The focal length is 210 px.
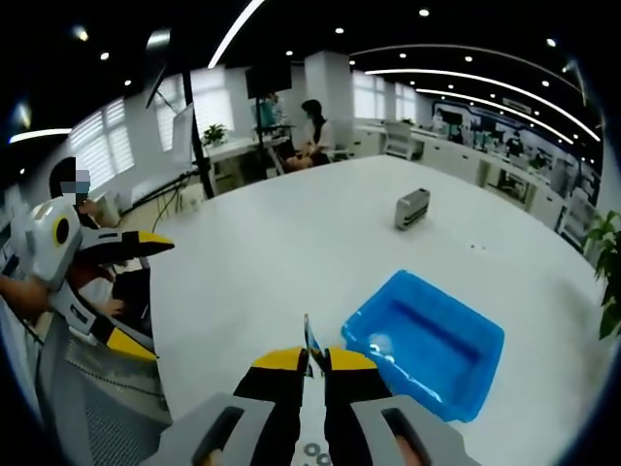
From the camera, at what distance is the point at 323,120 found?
1809 mm

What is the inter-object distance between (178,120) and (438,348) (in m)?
1.024

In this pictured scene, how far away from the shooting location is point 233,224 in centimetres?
46.9

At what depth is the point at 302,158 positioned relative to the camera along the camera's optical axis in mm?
2034

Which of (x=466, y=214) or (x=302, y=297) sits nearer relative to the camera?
(x=302, y=297)

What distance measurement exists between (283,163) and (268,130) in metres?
0.613

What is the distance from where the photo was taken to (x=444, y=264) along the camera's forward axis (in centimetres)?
31.8

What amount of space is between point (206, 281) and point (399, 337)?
12.30 inches

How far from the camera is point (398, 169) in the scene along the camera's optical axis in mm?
786

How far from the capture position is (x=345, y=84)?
3.257 meters

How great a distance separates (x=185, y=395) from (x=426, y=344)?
0.986 feet

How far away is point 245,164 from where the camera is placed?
92.06 inches

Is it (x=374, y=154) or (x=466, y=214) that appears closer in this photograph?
(x=466, y=214)

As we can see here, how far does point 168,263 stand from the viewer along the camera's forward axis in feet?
1.186

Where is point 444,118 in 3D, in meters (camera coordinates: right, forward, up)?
(3.184, 3.462, 3.109)

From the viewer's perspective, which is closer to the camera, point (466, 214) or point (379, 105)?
point (466, 214)

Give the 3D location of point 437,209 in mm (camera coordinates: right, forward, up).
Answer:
(344, 488, 107)
